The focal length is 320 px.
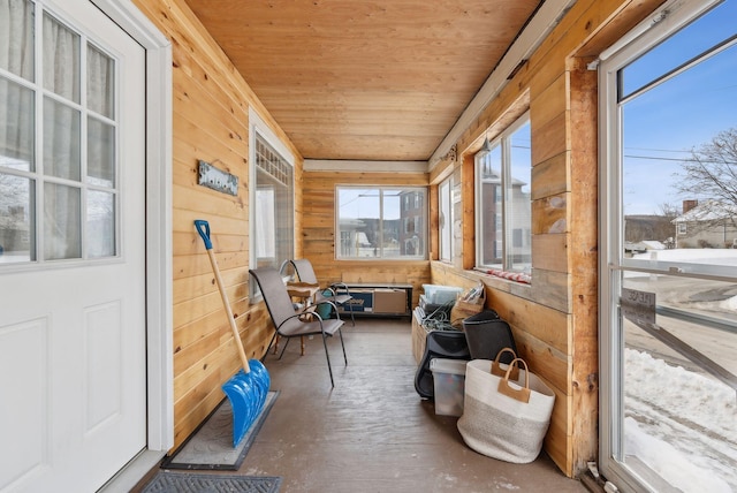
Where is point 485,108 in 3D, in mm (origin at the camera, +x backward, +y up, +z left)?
(-2623, 1141, -969)

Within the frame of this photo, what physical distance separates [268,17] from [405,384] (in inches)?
105

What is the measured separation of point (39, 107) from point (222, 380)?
180 cm

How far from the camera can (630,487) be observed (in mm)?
1365

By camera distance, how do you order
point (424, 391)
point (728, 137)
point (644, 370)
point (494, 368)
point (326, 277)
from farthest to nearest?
point (326, 277) → point (424, 391) → point (494, 368) → point (644, 370) → point (728, 137)

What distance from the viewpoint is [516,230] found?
254 cm

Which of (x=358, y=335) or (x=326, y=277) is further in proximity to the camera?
(x=326, y=277)

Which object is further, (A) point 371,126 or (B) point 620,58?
(A) point 371,126

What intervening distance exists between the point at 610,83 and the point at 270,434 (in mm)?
2561

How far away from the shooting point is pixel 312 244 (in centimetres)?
510

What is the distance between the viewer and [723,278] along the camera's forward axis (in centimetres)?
103

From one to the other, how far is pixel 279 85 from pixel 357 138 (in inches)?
59.0

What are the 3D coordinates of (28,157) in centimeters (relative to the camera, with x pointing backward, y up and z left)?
(-108, 31, 117)

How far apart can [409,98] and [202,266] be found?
7.24ft

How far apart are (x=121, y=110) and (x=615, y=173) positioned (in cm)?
230

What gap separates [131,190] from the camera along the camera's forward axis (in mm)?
1512

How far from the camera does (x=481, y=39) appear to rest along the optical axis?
2014 millimetres

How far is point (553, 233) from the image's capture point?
5.47 ft

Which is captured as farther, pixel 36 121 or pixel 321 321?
pixel 321 321

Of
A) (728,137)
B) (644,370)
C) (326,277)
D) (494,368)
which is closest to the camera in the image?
(728,137)

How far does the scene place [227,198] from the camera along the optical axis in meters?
2.31

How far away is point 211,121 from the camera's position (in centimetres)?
207

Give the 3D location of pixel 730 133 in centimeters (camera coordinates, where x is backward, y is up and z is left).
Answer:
(-104, 37, -119)
